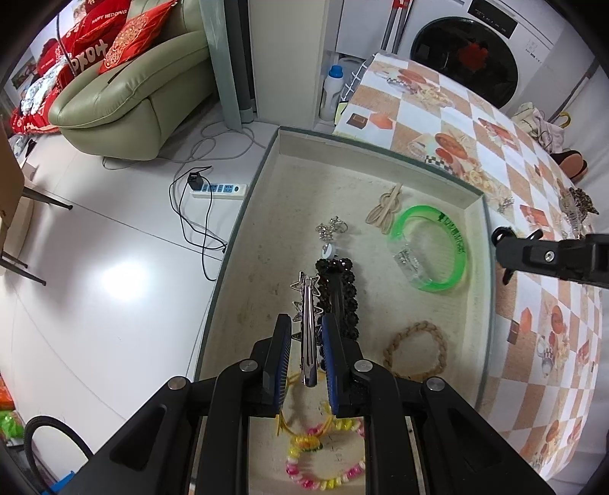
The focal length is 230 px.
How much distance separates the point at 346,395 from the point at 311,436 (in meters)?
0.089

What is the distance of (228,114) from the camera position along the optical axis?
31.91 inches

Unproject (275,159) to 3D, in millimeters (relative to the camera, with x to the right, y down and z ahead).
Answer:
(-29, -91, 196)

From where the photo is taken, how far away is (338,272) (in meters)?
0.168

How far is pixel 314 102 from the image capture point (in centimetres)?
79.1

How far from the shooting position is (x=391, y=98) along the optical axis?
0.257m

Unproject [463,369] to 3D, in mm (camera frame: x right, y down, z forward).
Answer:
(137, 96, 157)

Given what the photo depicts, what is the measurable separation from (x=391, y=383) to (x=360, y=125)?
257 millimetres

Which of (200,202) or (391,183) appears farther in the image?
(200,202)

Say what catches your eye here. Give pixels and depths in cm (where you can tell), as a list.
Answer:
- green bangle [430, 248]
- silver star hair clip [306, 324]: 12.4 cm
- shallow tray [243, 213]: 15.4 cm

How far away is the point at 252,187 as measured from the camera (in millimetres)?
160

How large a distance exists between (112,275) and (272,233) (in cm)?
91.1

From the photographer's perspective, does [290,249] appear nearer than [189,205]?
Yes

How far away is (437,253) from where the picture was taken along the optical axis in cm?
18.9

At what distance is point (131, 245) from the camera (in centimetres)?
73.7

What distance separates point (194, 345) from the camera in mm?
669

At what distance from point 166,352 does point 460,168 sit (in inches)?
35.30

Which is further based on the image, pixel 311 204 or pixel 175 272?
pixel 175 272
